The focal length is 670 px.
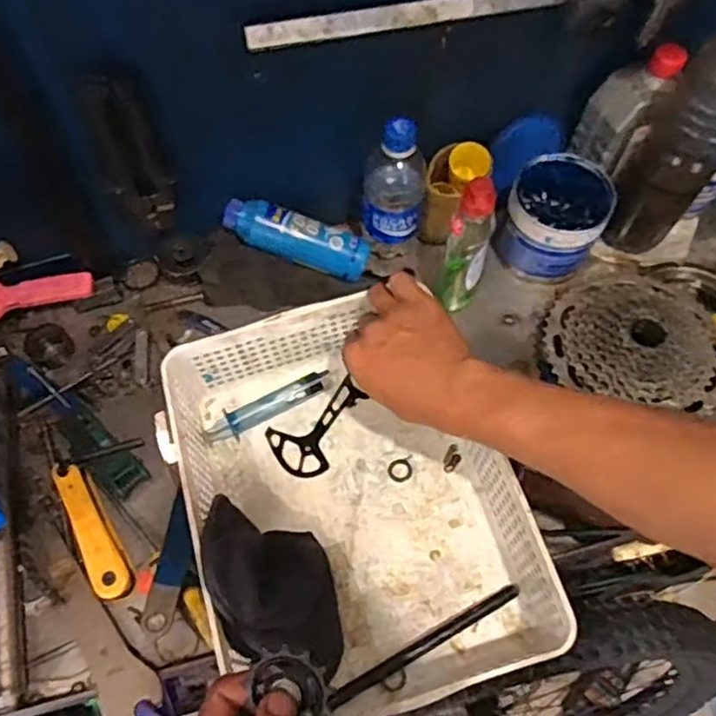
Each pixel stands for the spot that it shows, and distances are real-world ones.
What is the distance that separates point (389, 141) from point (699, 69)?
0.897ft

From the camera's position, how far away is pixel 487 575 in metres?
0.55

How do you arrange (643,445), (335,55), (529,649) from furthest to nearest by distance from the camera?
(335,55), (529,649), (643,445)

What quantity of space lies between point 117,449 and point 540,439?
0.39 meters

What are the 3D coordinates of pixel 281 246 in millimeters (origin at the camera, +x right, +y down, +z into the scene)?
(-78, -114, 690)

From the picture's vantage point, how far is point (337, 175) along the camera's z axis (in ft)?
2.36

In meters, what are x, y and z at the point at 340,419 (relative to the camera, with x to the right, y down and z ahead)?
(-0.017, 0.058, 0.627)

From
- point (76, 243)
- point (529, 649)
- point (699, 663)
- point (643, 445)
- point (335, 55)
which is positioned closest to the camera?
point (643, 445)

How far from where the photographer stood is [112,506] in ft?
1.98

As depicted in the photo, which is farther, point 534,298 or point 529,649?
point 534,298

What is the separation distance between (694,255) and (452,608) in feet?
1.60

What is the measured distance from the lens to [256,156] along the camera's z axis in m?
0.67

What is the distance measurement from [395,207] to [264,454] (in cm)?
29.6

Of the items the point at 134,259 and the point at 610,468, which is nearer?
the point at 610,468

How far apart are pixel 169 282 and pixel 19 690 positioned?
40.7cm

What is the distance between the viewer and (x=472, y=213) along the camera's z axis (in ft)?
2.01

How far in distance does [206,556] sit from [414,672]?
188mm

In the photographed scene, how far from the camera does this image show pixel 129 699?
51.0cm

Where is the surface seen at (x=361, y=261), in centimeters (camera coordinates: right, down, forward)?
(0.4, -10.0, 70.7)

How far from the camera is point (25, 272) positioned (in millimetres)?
686

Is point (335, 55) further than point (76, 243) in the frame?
No

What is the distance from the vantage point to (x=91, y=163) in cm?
60.6

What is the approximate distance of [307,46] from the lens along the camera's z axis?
0.57m
